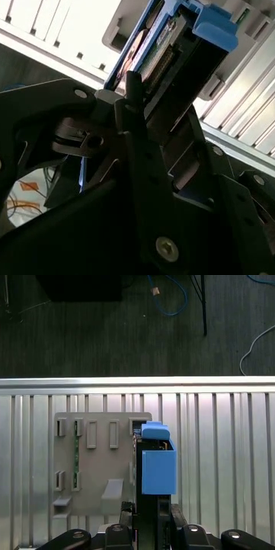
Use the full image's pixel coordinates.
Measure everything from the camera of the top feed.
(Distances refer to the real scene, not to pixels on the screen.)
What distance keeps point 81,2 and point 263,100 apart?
1.110 ft

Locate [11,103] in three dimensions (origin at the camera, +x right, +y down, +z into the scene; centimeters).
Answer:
(-3.9, -1.0, 9.1)

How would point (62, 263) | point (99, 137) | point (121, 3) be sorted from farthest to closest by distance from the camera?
point (121, 3) → point (99, 137) → point (62, 263)

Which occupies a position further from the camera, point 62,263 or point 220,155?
point 220,155

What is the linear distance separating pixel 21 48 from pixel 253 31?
1.160ft

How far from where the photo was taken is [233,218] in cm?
8.7

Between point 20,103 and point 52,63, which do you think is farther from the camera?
point 52,63

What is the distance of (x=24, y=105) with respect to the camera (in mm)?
93

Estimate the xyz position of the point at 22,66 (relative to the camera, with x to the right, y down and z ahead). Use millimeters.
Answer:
(-517, -322, 1335)

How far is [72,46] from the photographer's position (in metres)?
0.471

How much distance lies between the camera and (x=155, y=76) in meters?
0.142

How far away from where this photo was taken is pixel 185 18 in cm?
13.4

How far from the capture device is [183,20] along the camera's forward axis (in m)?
0.134

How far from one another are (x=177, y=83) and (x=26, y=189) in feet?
5.192

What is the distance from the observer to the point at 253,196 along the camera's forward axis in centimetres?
11.8

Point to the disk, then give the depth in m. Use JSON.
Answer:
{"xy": [158, 48], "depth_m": 0.151}

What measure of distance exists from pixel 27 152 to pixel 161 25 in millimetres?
104

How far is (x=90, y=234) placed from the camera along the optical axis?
0.071m
